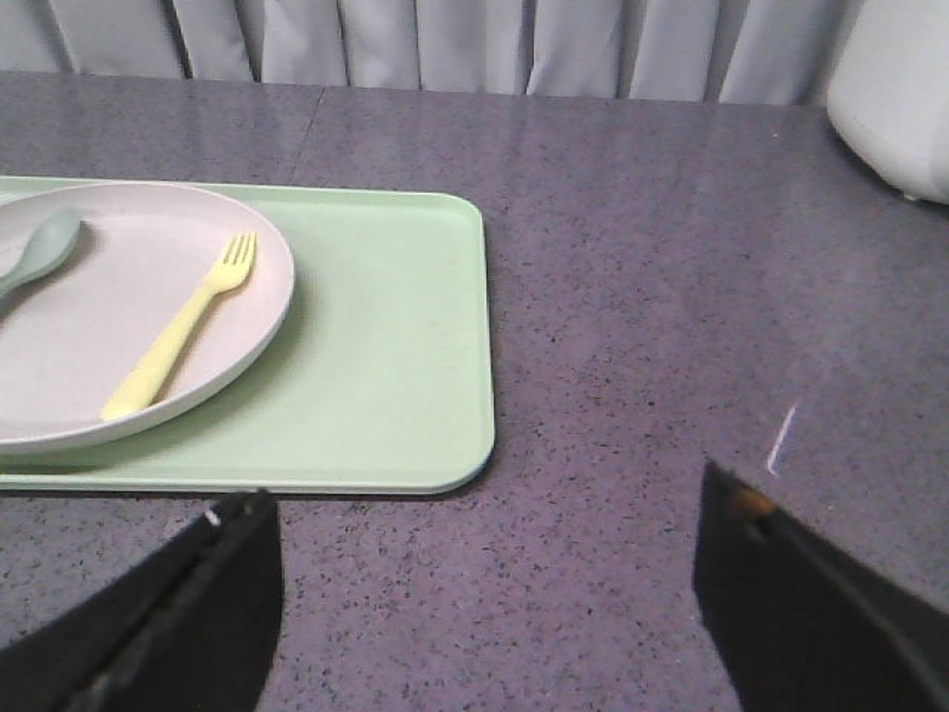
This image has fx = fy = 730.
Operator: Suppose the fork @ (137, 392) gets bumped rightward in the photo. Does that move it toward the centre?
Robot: Yes.
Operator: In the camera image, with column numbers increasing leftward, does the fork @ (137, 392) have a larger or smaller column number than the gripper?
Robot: Larger.
